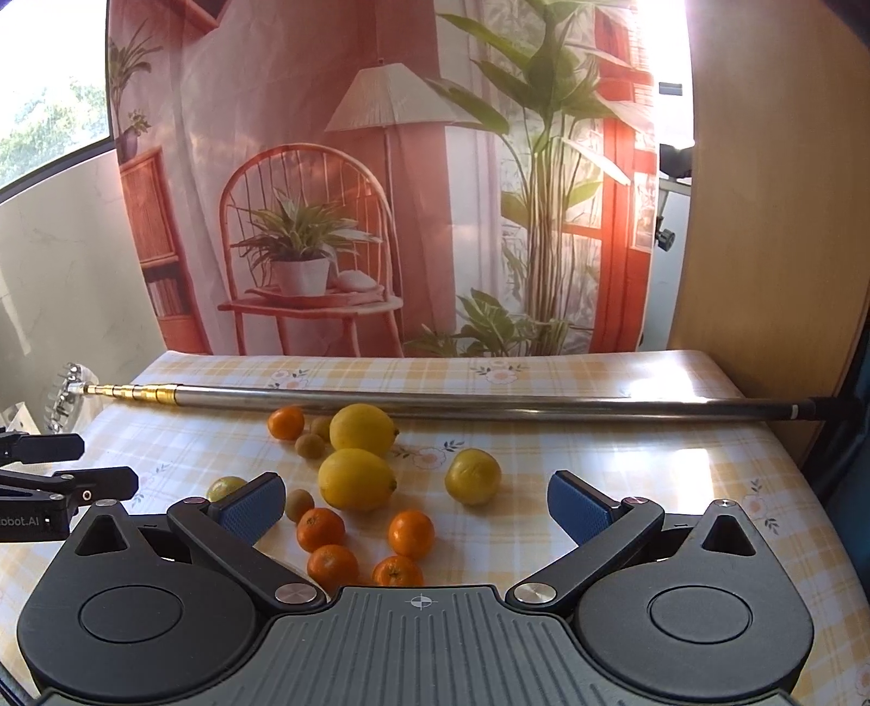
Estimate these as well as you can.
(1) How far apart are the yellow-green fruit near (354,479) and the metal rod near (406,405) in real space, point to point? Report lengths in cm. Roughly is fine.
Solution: Roughly 13 centimeters
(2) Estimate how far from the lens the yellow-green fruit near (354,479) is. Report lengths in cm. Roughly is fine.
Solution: Roughly 31 centimeters
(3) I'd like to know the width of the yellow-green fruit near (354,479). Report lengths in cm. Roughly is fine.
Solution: Roughly 6 centimeters
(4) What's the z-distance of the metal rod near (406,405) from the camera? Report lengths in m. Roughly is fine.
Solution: Roughly 0.43 meters
